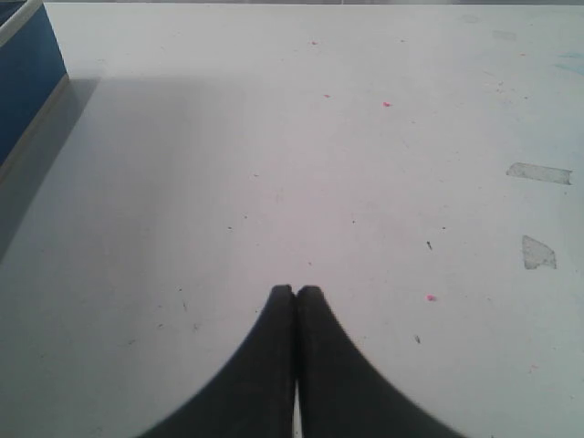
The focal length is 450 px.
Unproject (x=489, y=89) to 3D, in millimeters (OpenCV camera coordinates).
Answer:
(205, -113, 466)

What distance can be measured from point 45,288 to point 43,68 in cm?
22.7

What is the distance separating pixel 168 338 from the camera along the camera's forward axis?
25.0 centimetres

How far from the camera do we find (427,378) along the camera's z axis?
0.237 meters

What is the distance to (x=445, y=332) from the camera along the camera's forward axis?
25.8cm

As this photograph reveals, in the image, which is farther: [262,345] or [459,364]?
[459,364]

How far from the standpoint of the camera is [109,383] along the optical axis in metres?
0.230

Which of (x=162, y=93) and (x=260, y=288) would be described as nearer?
(x=260, y=288)

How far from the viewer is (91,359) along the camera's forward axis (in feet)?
0.786

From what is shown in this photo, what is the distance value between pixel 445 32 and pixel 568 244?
35.0 centimetres

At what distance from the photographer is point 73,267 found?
286 mm

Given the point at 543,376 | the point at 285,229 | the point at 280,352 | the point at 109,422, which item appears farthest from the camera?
the point at 285,229

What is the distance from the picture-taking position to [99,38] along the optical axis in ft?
1.741

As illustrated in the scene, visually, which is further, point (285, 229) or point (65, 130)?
point (65, 130)

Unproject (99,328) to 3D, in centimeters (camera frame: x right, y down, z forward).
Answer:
(-10.7, 7.2, 25.4)

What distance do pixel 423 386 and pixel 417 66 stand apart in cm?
36.8

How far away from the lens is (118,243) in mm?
302

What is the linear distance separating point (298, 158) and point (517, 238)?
174mm

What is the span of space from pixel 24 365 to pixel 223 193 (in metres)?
0.164

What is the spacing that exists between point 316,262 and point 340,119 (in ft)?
0.579

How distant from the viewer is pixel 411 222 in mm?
325

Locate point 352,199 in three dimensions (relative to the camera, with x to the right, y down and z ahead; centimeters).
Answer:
(4.7, 0.0, 34.1)

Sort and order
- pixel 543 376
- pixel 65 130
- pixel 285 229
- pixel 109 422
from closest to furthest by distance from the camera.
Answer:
pixel 109 422
pixel 543 376
pixel 285 229
pixel 65 130
